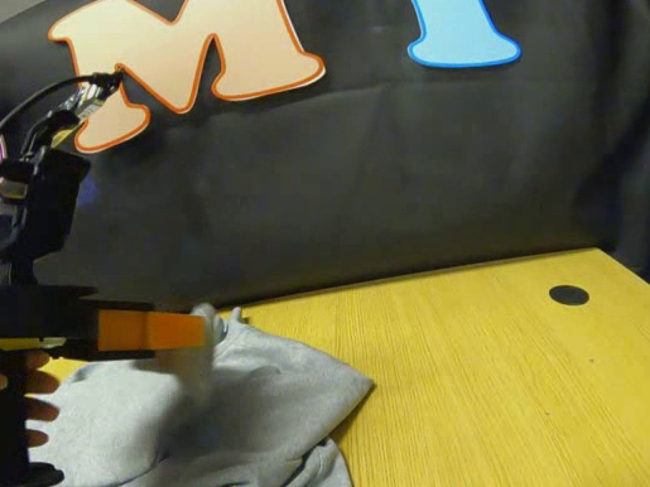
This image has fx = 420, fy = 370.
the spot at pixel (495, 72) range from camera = 0.52 m
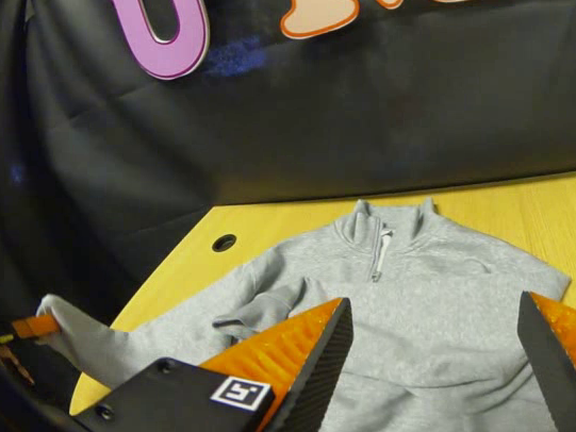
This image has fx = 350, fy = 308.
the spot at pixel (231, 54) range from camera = 0.52 m
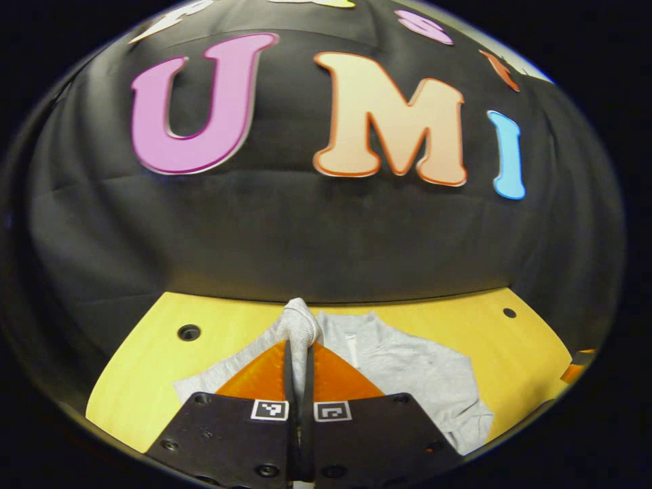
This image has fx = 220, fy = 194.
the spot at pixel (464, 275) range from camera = 0.46 m
